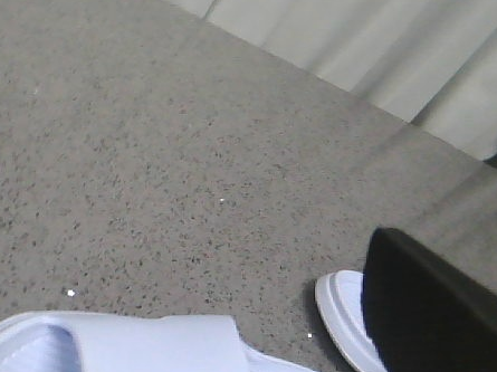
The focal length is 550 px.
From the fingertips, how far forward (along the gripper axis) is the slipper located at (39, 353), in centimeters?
9.2 centimeters more.

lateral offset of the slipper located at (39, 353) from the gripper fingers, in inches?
2.2 inches to the left, approximately.

